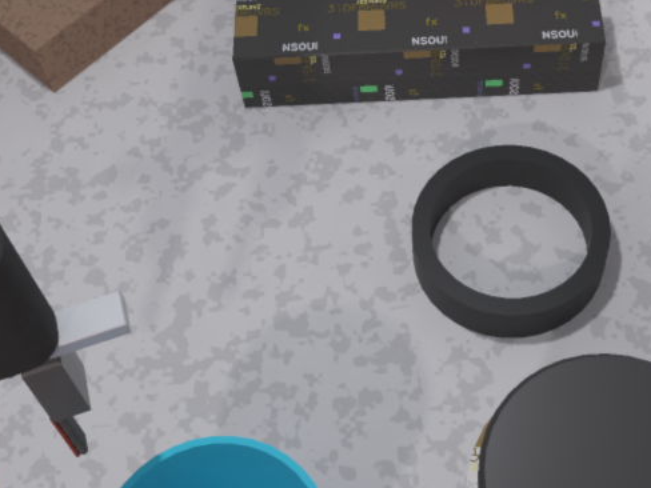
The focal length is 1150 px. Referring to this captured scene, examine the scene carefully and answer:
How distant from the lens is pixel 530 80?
0.590 metres

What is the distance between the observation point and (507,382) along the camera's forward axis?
1.709ft

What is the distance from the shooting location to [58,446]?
52.8 cm

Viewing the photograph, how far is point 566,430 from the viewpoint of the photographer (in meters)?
0.347

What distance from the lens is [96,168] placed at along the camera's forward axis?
604 mm

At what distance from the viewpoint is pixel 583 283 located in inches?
20.29

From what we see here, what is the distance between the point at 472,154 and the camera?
1.827ft

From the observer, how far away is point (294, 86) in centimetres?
59.7

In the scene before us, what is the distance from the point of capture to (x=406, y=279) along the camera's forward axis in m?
0.553
